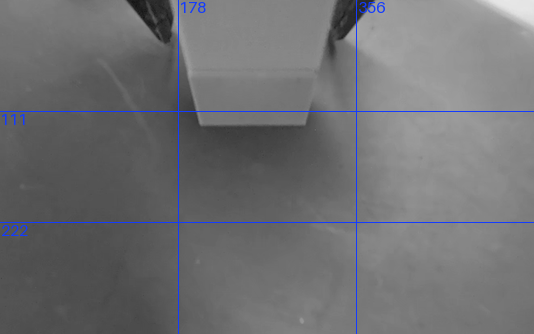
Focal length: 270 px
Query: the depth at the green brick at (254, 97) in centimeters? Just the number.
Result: 7.4
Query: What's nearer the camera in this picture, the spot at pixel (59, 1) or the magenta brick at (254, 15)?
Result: magenta brick at (254, 15)
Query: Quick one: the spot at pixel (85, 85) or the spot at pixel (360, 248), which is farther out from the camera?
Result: spot at pixel (85, 85)
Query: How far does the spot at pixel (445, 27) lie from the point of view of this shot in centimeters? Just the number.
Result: 10.4
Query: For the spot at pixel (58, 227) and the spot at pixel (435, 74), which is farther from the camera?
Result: spot at pixel (435, 74)
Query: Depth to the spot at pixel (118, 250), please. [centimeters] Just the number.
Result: 6.6
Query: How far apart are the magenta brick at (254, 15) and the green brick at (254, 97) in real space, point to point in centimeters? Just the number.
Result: 2.0
